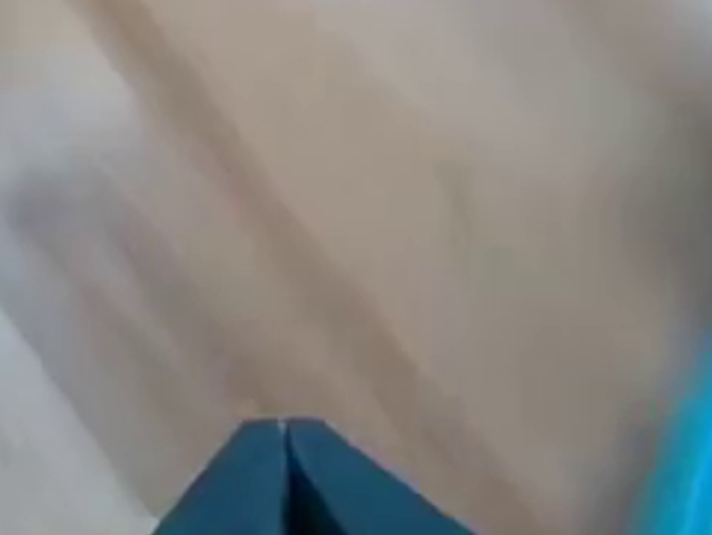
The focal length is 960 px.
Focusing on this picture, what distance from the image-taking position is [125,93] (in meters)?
0.178

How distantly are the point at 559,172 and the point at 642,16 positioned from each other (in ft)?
0.150

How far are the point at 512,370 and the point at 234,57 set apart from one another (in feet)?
0.259

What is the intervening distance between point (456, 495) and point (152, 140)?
8.3 cm

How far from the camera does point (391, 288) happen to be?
17.5 centimetres

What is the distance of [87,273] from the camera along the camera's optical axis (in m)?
0.162

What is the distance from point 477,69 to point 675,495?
0.088 m

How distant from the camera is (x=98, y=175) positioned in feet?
0.557

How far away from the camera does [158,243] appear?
0.548 ft

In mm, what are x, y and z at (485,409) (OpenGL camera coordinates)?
(21, -24, -169)

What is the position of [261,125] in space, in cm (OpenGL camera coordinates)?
(-1.9, 2.7, -18.3)

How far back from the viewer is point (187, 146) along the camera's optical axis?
177mm

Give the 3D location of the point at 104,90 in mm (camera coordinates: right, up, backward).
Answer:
(-48, 34, -178)

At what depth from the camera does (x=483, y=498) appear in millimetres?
162

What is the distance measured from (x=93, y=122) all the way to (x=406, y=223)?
0.200 ft

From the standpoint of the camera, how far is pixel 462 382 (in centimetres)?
17.0

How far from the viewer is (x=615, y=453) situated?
172mm
